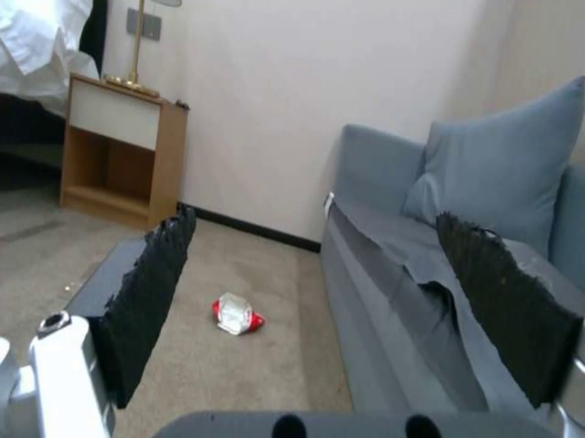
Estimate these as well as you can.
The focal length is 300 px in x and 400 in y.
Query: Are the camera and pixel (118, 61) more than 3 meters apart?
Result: No.
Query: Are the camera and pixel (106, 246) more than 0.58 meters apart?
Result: Yes.
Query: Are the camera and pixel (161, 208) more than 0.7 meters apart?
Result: Yes.
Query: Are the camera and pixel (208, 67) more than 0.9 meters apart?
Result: Yes.
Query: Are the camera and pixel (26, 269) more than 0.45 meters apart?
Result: Yes.
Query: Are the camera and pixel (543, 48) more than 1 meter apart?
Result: Yes.
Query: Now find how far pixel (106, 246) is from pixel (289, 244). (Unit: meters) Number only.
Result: 0.93
